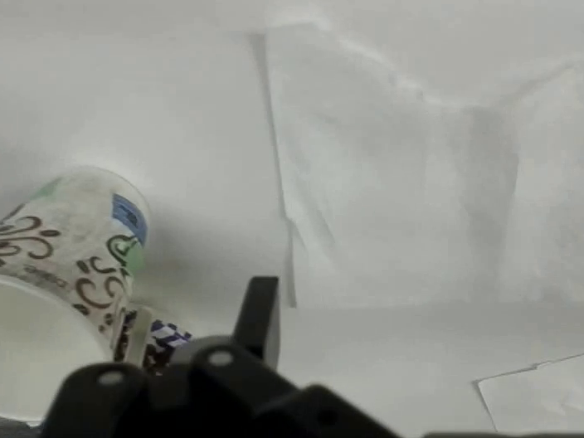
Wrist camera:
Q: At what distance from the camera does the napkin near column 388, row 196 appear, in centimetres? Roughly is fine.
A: 34 cm
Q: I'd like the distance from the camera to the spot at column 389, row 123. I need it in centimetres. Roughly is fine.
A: 32 cm
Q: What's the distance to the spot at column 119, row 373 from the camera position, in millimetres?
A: 109 mm
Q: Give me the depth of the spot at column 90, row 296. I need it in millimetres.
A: 268 mm
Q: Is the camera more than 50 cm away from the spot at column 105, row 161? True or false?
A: false
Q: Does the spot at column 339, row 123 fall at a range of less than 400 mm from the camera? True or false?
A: true
